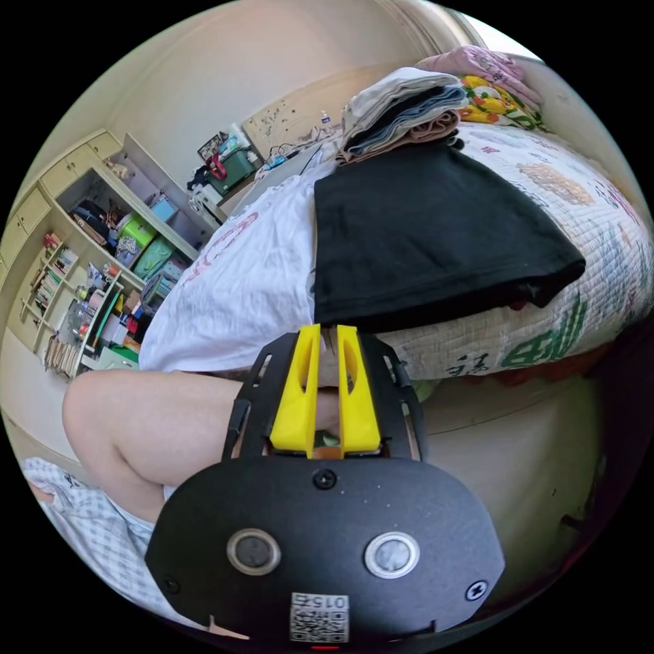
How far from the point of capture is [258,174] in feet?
6.15

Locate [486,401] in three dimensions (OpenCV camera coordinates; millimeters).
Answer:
(655, 276, 612)

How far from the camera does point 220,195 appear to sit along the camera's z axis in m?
2.30

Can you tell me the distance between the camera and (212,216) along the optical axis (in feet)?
7.97

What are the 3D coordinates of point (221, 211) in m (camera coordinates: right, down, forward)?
(-1.646, -1.894, 2.365)

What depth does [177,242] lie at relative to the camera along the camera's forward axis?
2.56m

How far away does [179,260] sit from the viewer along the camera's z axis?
2795 millimetres

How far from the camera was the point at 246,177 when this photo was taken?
219.5 cm

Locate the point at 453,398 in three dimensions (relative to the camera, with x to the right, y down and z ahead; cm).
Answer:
(52.5, 26.6, 69.0)

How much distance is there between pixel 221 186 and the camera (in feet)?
7.24

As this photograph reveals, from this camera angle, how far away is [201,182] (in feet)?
6.59

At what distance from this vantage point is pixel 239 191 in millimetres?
2063
